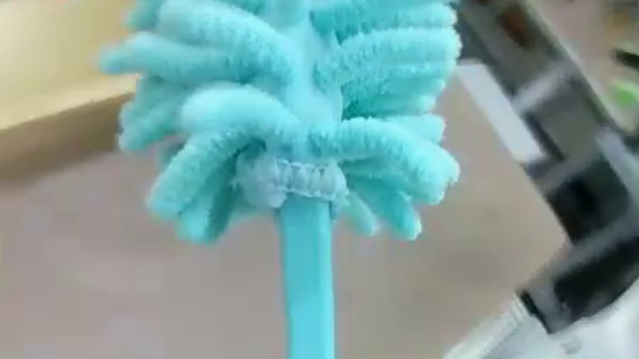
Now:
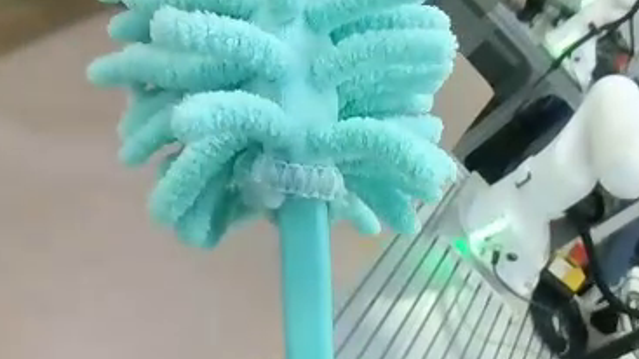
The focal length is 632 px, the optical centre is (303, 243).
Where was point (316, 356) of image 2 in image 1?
moved
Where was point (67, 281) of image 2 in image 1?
out of view
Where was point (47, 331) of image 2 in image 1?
out of view
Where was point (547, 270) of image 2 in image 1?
out of view
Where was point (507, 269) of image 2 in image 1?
out of view
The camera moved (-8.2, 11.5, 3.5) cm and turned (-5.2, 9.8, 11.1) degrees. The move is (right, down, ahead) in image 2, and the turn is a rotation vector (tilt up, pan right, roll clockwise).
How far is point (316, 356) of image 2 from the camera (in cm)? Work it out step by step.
Match in image 1: it moved, so can't triangulate
Depth by eye ≈ 11.8 cm
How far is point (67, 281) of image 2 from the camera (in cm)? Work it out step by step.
Match in image 1: out of view, so can't triangulate
Depth by eye ≈ 54.9 cm
